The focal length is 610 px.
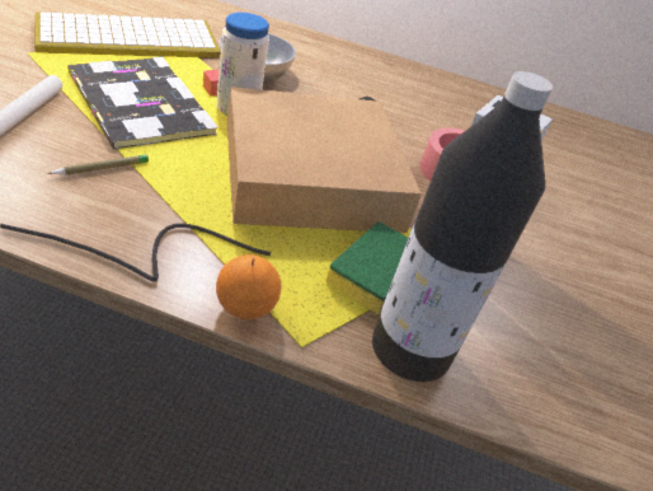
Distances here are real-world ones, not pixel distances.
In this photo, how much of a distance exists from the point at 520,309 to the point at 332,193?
26.4cm

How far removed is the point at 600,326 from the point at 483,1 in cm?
67.3

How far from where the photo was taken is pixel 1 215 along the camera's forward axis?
0.682 meters

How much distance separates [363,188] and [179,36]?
54.5 centimetres

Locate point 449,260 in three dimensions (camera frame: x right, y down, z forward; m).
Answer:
(0.104, 0.012, 0.521)

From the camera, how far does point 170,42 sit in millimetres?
1054

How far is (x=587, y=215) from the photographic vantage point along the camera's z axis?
3.038ft

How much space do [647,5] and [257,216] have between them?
0.804 meters

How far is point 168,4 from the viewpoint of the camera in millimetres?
1216

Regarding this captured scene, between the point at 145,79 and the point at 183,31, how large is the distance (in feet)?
0.636

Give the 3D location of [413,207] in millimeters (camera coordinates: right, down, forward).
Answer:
(109, -47, 773)

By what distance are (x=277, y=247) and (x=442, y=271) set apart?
25.7 cm

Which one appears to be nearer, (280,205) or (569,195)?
(280,205)

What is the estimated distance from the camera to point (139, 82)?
936mm

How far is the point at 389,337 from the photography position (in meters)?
0.610

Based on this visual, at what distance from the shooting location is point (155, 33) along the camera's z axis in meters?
1.062

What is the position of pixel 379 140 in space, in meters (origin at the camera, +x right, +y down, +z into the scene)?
(0.072, -0.143, 0.838)

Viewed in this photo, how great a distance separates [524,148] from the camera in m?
0.467

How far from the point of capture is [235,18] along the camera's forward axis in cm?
86.0
